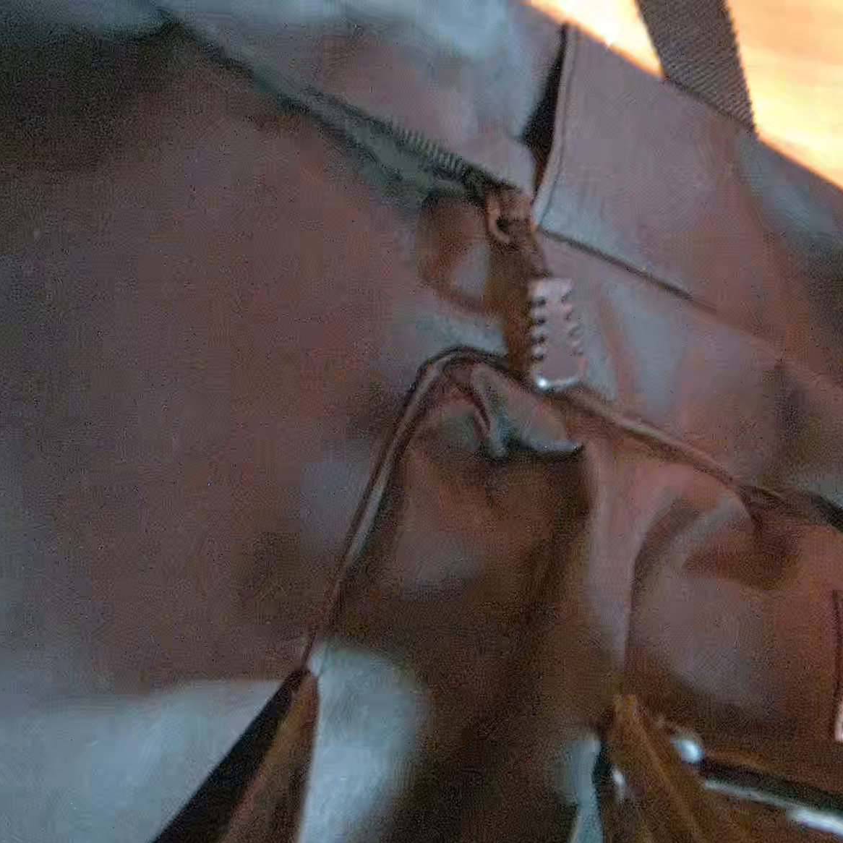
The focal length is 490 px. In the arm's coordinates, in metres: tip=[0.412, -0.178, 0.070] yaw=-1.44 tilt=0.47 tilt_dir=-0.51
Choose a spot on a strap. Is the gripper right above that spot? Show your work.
Strap: at (695, 61)
Spot straight below the gripper: (403, 621)
Gap right in the image ≈ 0.097 m
Gap up in the image ≈ 0.151 m
Image right, in the arm's axes = (cos(yaw), sin(yaw)) = (cos(-1.44), sin(-1.44)) = (0.130, -0.991)
Image up, in the arm's axes = (-sin(yaw), cos(yaw)) = (0.991, 0.130)
Move = gap right × image right + gap up × image up = 0.097 × (0.130, -0.991) + 0.151 × (0.991, 0.130) = (0.162, -0.076) m
Target = tip + move = (0.412, -0.178) + (0.162, -0.076) = (0.574, -0.254) m
Distance to move = √(0.162² + (-0.076)²) = 0.179 m
Lined up (within 0.02 m)? 0.179 ≥ 0.02, so no
